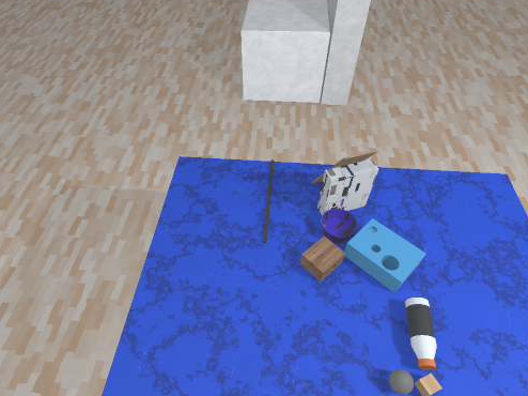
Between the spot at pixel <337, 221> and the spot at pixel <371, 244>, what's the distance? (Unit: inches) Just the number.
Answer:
5
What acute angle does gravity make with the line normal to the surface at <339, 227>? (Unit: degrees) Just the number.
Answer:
0
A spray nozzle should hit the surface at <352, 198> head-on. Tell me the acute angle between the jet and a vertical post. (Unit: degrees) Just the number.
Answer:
90
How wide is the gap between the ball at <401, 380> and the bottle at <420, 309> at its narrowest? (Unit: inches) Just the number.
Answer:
1
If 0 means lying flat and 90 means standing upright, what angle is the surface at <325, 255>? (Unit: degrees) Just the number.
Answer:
0
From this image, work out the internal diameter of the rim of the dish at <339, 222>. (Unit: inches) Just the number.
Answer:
3
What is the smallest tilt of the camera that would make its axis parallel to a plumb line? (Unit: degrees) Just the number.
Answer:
41
